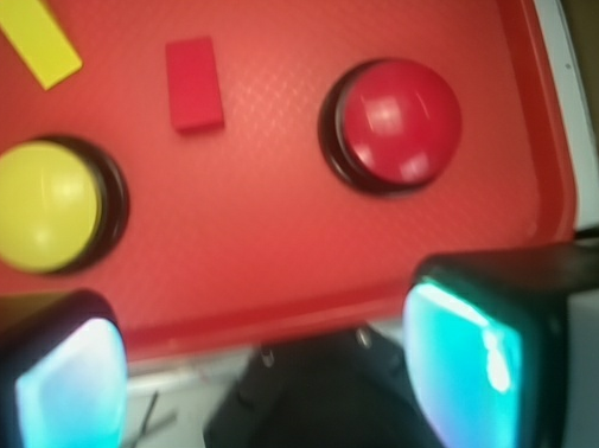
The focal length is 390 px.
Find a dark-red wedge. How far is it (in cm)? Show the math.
Position in the image: (195, 84)
Endpoints: (169, 89), (218, 82)
Size in the image = √((218 − 169)² + (89 − 82)²) = 49 px
Real size ≈ 2.9 cm
Depth = focal length × real size / size in the image = 390 × 2.9 / 49 = 23.1 cm
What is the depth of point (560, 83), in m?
0.281
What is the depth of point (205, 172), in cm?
24.9
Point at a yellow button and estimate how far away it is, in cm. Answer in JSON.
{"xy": [38, 205], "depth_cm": 21.0}
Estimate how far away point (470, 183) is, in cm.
25.8
